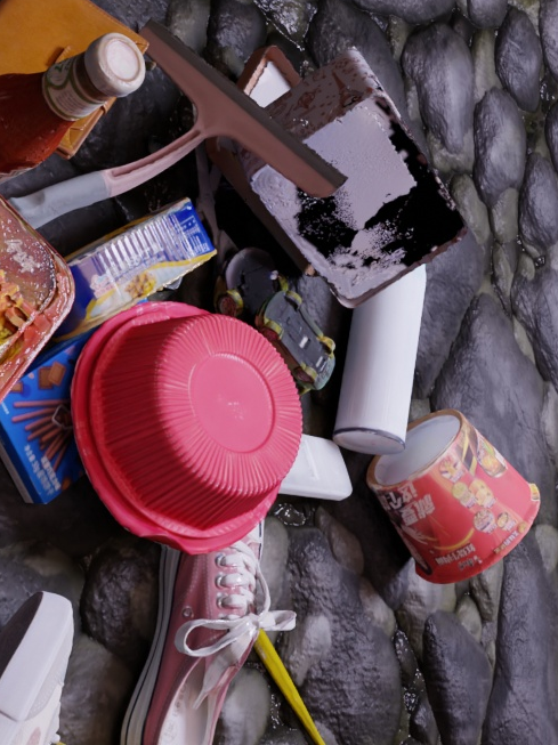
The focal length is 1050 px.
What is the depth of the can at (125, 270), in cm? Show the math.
Opposite edges: (53, 338), (215, 248)
Physical size across the line of sight ≈ 13.6 cm
Size in pixels = √((215 - 53)² + (338 - 248)²) = 185 px
Distance = focal length · physical size / size in pixels = 1050 · 13.6 / 185 = 77.2 cm
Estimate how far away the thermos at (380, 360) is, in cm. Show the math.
Opposite edges: (412, 270), (384, 454)
Physical size across the line of sight ≈ 17.6 cm
Size in pixels = √((412 - 384)² + (454 - 270)²) = 186 px
Distance = focal length · physical size / size in pixels = 1050 · 17.6 / 186 = 99.4 cm
